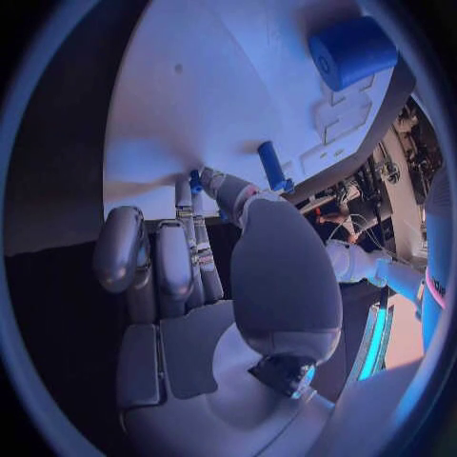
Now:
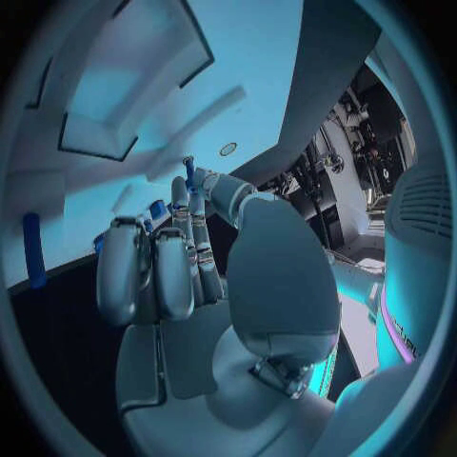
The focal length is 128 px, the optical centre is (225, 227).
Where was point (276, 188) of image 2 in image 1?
[334, 195]
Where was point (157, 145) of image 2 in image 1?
[319, 143]
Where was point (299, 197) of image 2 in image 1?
[357, 206]
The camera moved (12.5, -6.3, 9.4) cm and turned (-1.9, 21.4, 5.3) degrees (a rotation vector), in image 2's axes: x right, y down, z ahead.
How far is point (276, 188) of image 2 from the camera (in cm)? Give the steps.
Match in image 1: (334, 195)
Lens distortion: too large to triangulate
Depth by eye ≈ 142.5 cm
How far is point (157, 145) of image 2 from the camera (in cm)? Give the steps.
Match in image 1: (319, 143)
Lens distortion: too large to triangulate
Depth by eye ≈ 8.9 cm
